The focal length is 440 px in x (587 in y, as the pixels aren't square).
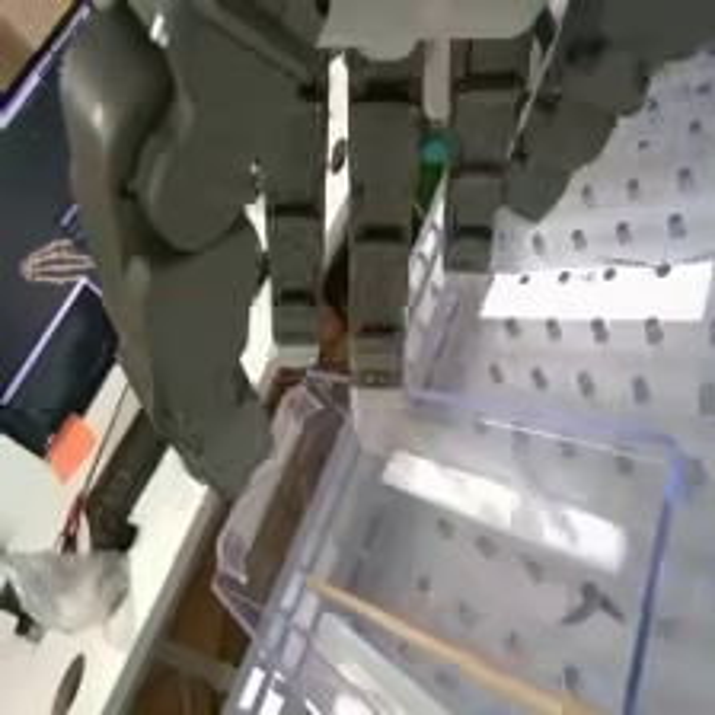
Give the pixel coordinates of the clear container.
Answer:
(659, 560)

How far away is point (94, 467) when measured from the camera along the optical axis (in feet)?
2.839

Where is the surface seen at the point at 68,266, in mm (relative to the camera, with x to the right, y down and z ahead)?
(-529, -121, 781)

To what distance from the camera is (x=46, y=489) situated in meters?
1.030

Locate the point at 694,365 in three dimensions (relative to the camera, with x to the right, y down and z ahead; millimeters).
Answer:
(140, 3, 183)

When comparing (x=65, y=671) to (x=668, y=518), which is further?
(x=65, y=671)

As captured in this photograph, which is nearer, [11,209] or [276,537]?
[276,537]

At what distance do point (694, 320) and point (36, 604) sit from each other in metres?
0.619

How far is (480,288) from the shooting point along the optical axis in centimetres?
29.5

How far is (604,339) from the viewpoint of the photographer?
214mm

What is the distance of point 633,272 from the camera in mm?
219

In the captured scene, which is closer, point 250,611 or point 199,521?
point 250,611

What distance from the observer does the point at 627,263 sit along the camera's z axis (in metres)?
0.225

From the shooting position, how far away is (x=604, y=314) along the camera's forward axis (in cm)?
22.0

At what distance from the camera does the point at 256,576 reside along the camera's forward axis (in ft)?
0.782

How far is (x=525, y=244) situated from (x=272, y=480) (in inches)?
7.56

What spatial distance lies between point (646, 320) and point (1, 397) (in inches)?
36.51

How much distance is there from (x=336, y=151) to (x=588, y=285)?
1.998 ft

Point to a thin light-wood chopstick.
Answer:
(422, 639)
